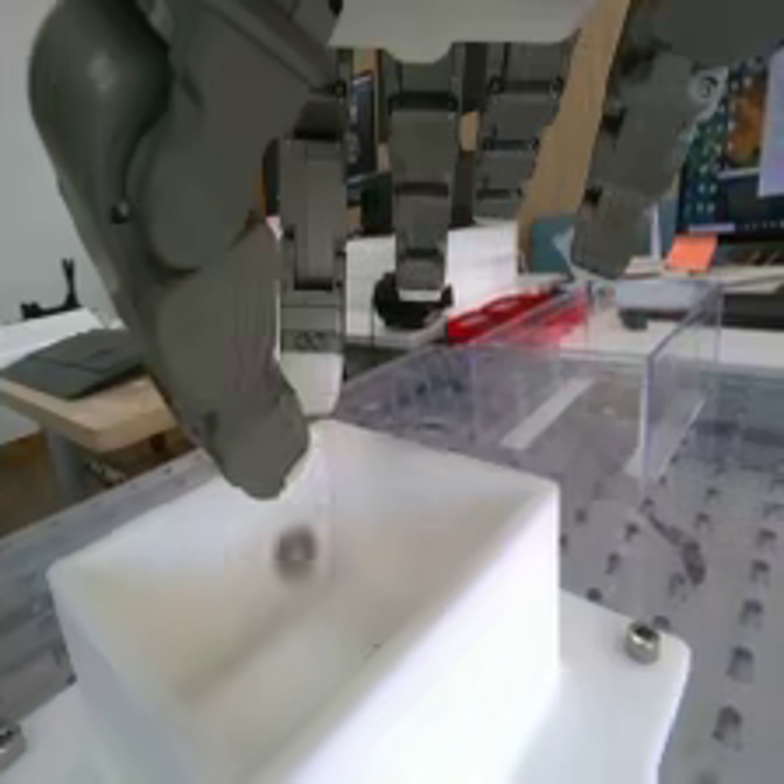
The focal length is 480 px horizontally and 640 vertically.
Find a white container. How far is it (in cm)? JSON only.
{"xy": [421, 642], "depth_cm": 10.2}
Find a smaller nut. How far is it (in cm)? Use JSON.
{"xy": [642, 642], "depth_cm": 15.1}
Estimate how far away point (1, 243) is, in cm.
239.2
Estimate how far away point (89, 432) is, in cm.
58.0
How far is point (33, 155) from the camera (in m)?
2.403
